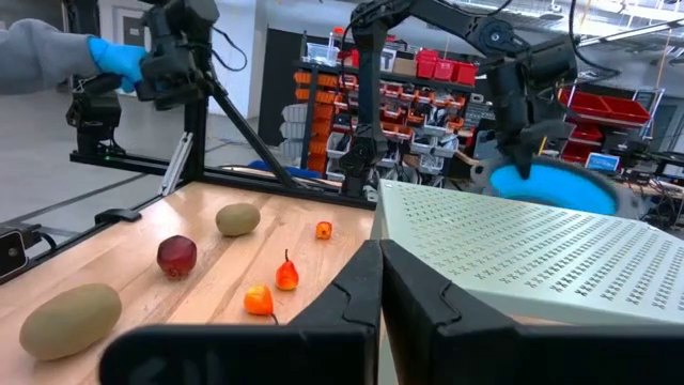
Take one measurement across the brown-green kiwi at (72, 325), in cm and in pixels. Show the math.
True span ~ 5.1 cm
Edges: (57, 295), (84, 349)
Span in pixels = sqrt((84 - 57)**2 + (349 - 295)**2) = 60 px
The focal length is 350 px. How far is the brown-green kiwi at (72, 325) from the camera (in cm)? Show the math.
Distance = focal length * true span / span in pixels = 350 * 5.1 / 60 = 29.7 cm
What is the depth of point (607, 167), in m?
2.48
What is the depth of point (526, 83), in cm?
57.8
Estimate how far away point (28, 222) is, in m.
2.11
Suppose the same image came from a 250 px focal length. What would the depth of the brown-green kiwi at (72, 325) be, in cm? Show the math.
Distance = focal length * true span / span in pixels = 250 * 5.1 / 60 = 21.2 cm
